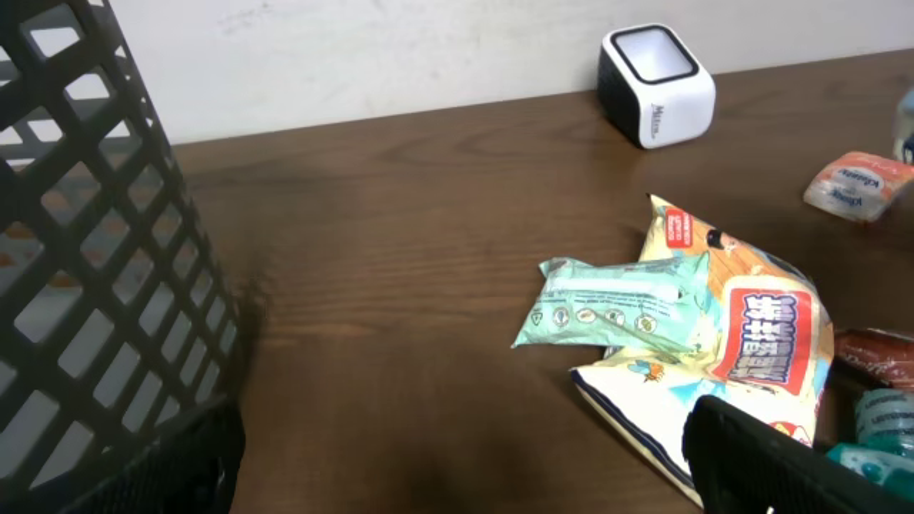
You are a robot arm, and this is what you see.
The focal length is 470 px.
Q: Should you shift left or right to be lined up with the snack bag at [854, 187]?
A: right
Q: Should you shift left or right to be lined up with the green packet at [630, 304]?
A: right
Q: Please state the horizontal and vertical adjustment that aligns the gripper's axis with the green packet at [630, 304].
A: 10.5 cm right and 7.9 cm down
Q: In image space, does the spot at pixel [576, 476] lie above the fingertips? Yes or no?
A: no
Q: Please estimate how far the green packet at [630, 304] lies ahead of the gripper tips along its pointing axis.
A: 17.3 cm
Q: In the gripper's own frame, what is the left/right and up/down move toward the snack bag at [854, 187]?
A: 31.9 cm right and 4.0 cm down
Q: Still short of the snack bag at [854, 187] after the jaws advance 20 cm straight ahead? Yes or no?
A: yes
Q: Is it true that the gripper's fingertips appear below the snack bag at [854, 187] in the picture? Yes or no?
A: yes
